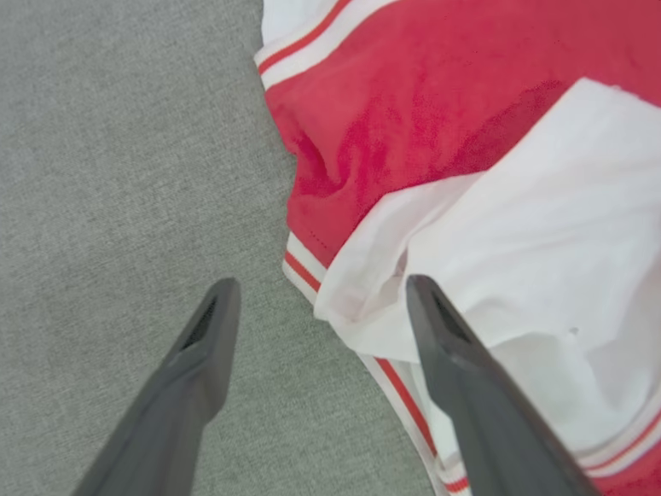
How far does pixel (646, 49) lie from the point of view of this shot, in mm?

146 millimetres

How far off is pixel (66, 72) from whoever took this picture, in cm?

19.7 centimetres

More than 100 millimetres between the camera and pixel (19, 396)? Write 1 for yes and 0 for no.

1

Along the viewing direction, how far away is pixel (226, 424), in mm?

165 millimetres

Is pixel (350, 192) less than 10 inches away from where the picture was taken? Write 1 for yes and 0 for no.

1

